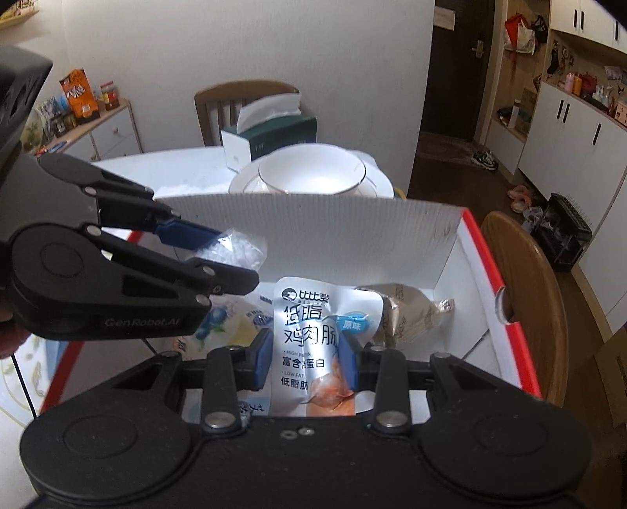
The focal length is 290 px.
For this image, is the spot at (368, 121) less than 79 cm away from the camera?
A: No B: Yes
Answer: A
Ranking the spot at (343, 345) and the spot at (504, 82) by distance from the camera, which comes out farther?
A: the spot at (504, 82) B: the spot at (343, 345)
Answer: A
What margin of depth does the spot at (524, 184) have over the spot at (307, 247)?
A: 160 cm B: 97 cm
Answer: A
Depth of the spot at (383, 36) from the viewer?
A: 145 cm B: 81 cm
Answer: B
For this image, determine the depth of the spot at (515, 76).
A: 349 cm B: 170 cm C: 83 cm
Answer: B
